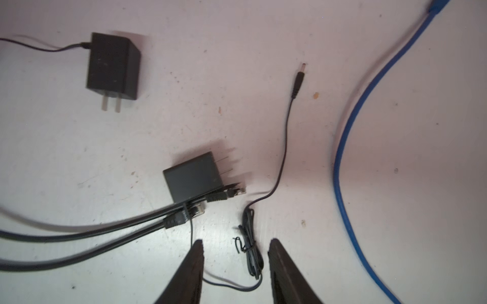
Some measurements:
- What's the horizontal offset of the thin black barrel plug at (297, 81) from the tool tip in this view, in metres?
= right 0.073
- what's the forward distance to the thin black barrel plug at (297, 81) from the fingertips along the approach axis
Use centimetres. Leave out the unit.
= 13.7
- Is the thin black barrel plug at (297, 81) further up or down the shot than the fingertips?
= up
